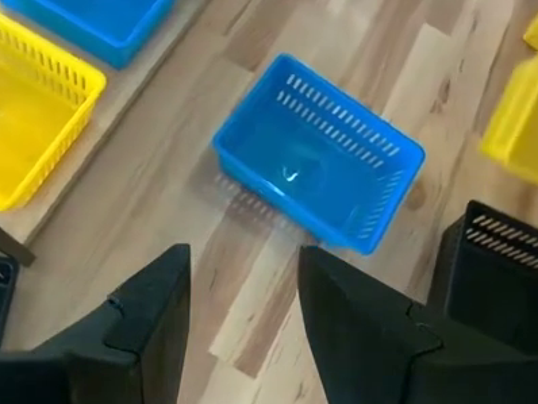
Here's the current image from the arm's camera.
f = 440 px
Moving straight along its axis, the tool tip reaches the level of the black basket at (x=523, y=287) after 265 mm.
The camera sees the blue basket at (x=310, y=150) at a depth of 426 mm.
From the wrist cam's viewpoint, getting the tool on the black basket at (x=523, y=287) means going down.
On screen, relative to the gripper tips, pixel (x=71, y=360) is lower.
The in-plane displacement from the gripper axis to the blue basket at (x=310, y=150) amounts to 83 mm to the right and 53 mm down.
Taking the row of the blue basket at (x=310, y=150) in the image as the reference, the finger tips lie below it.
